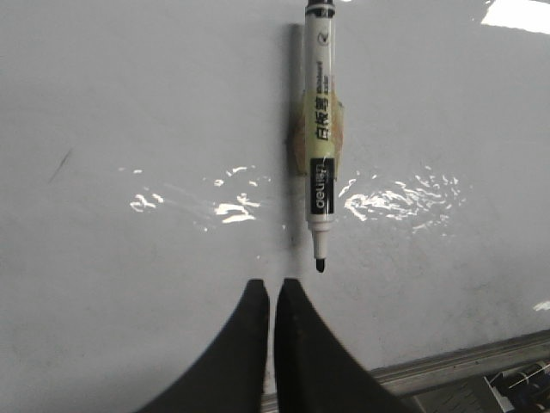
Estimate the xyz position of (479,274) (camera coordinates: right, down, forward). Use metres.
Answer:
(0.141, 0.058, 0.294)

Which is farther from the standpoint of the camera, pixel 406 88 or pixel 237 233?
pixel 406 88

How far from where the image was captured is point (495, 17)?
0.286 metres

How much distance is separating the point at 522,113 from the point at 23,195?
30.8 cm

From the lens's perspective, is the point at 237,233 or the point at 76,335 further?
the point at 237,233

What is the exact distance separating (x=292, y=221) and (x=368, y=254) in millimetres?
56

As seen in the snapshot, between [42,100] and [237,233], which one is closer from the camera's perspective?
[42,100]

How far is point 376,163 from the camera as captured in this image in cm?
26.0

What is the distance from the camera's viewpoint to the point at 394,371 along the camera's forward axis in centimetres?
25.8

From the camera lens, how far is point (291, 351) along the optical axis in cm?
8.5

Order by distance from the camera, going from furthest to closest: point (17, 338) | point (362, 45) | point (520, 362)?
point (520, 362) → point (362, 45) → point (17, 338)

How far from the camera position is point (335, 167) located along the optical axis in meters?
0.223

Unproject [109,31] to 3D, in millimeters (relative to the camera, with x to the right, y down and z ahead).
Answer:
(-77, -73, 199)

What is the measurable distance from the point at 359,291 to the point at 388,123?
10.4 centimetres

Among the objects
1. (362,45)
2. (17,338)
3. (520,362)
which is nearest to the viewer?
(17,338)

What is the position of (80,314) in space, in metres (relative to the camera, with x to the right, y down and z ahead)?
(-0.089, 0.057, 0.196)

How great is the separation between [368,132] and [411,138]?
32mm

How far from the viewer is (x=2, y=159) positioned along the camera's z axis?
0.183m

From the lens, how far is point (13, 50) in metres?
0.183

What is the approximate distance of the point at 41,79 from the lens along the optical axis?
0.617 feet

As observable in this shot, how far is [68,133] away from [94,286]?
7.1 centimetres

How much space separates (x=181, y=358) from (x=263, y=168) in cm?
10.6

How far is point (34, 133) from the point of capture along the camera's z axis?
0.187m
